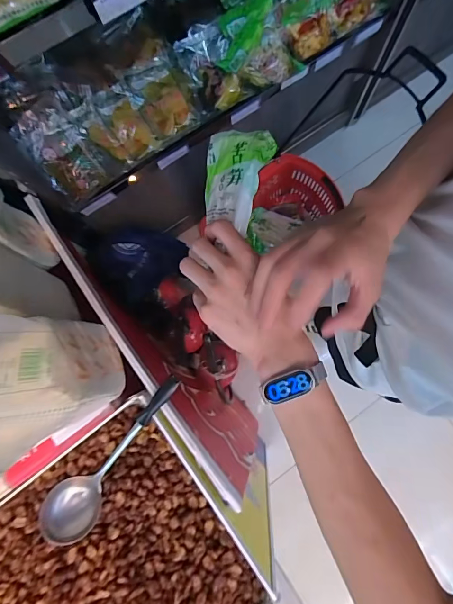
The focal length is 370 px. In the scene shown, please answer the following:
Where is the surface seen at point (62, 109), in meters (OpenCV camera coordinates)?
(-0.395, -0.476, 0.861)

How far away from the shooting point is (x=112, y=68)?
2.983ft

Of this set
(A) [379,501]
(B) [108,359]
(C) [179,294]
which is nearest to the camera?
(A) [379,501]

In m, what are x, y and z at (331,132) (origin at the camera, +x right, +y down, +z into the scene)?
(0.473, -0.763, 1.493)

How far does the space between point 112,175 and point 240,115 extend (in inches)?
15.09

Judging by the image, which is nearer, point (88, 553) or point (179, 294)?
point (88, 553)

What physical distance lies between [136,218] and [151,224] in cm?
7.9

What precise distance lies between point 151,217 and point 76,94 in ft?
1.644

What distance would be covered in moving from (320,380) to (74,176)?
831 millimetres

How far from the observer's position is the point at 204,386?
44.19 inches

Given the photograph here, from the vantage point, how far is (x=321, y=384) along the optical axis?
32.9cm

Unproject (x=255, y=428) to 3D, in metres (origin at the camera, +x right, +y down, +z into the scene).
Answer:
(0.103, 0.396, 1.269)

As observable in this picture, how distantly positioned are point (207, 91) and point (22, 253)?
24.63 inches

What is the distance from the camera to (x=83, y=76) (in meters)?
0.879

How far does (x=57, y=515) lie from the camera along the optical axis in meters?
0.687

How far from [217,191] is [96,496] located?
1.924 feet

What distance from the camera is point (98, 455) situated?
28.49 inches

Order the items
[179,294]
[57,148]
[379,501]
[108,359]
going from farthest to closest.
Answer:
1. [179,294]
2. [57,148]
3. [108,359]
4. [379,501]

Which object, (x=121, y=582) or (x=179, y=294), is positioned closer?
(x=121, y=582)

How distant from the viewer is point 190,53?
0.897 meters

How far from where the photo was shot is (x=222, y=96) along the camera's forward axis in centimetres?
90.4

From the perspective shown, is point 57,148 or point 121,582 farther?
point 57,148

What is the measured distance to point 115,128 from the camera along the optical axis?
0.899m
